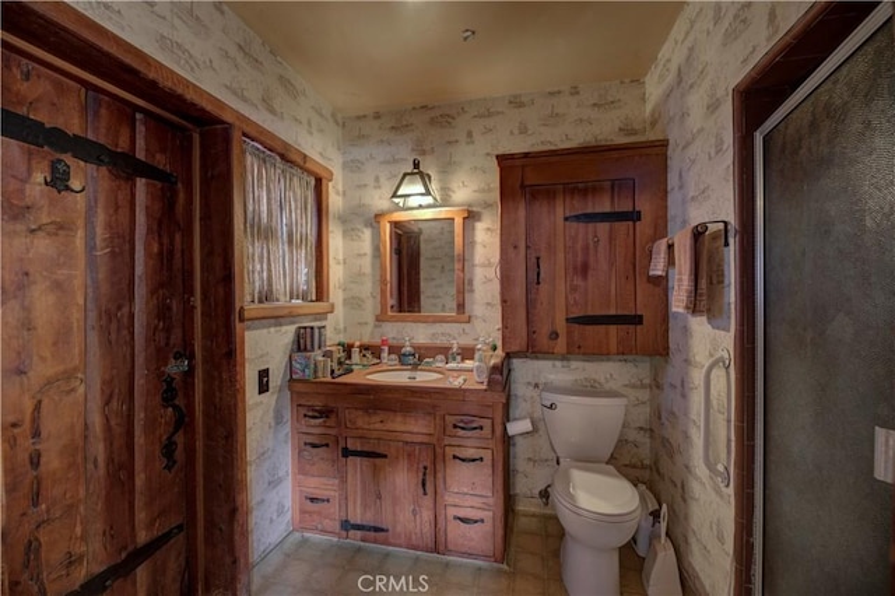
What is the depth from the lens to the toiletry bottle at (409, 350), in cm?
239.8
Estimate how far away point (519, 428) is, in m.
2.150
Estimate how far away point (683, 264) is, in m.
1.486
